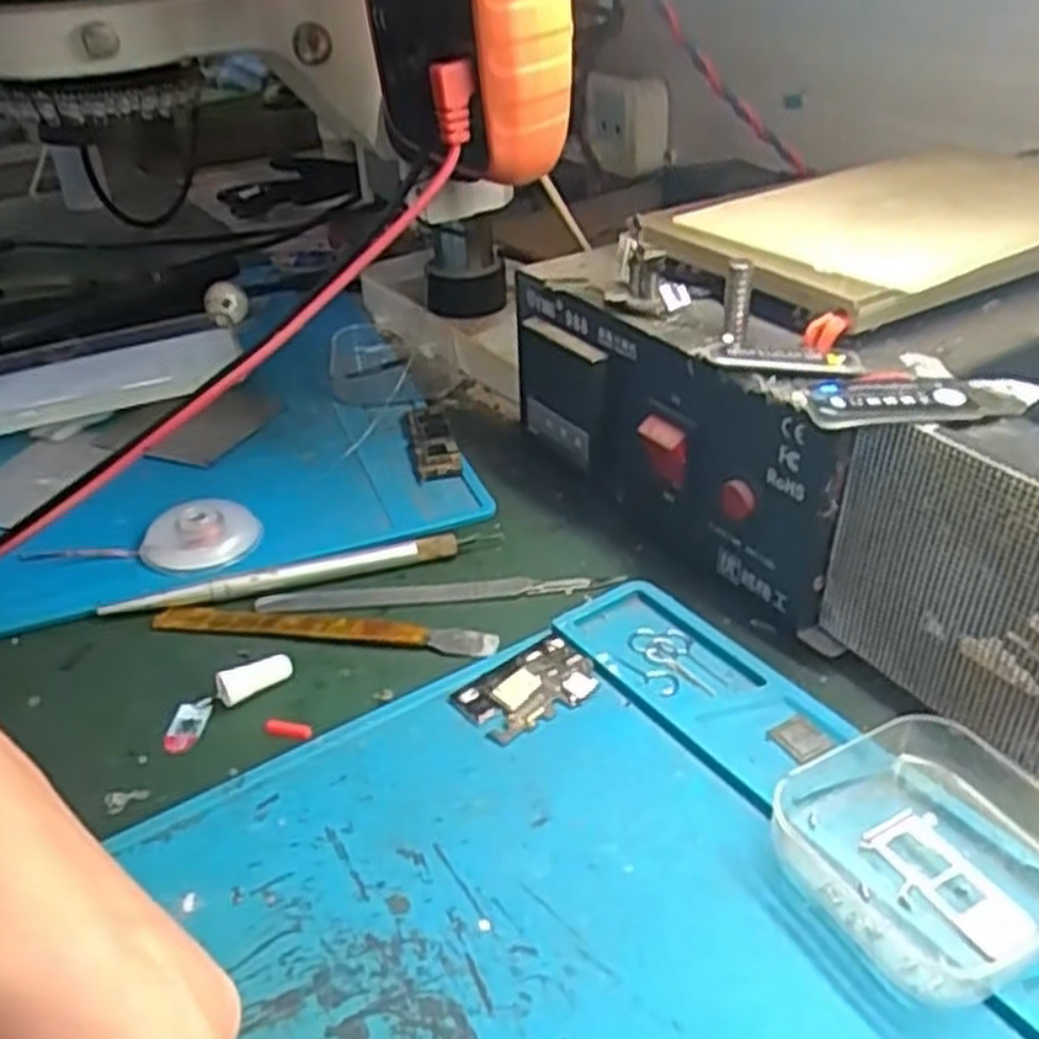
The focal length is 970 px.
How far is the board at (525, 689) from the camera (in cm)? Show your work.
Edge pixels: (475, 724), (587, 657)
Actual size ≈ 4.1 cm
Apparent size = √((587 − 475)² + (724 − 657)²) = 131 px
Depth = focal length × actual size ÷ apparent size = 970 × 4.1 ÷ 131 = 30.4 cm
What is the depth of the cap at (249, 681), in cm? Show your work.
Edge pixels: (216, 692), (293, 669)
Actual size ≈ 2.6 cm
Apparent size = √((293 − 216)² + (692 − 669)²) = 80 px
Depth = focal length × actual size ÷ apparent size = 970 × 2.6 ÷ 80 = 31.5 cm
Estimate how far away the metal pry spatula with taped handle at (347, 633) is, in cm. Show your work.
Edge pixels: (156, 615), (499, 644)
Actual size ≈ 11.8 cm
Apparent size = √((499 − 156)² + (644 − 615)²) = 344 px
Depth = focal length × actual size ÷ apparent size = 970 × 11.8 ÷ 344 = 33.3 cm
